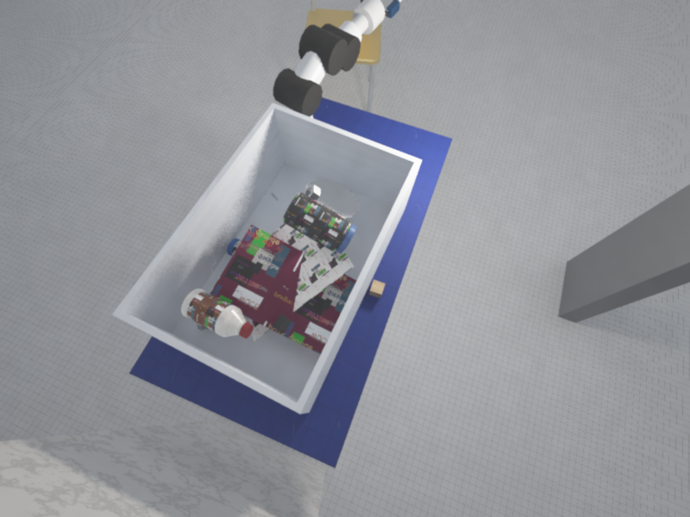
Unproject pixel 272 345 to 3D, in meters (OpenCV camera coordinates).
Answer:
(-0.178, 0.212, 0.855)

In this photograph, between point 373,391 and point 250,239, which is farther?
point 373,391

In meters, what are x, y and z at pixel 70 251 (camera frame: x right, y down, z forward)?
(-1.514, -0.040, 1.927)

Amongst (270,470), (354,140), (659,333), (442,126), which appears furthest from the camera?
(442,126)

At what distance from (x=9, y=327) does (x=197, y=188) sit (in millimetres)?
1160

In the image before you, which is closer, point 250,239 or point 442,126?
point 250,239

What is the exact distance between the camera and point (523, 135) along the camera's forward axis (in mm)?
2332

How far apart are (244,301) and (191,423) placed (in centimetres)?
82.3

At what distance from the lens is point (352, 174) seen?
3.163ft

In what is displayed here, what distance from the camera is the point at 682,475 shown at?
1.572 m

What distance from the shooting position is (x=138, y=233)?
1.981m

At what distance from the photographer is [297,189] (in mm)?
1033

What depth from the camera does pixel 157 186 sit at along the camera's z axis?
210.6 cm

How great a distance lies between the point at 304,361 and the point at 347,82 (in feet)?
7.320

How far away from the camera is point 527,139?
2321 millimetres

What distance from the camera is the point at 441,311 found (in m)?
1.843

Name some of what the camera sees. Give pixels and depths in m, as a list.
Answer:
- jar (319, 223): 0.727 m
- cube (377, 289): 0.888 m
- block (281, 323): 0.763 m
- plate (336, 197): 0.938 m

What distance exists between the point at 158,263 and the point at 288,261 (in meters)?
0.271
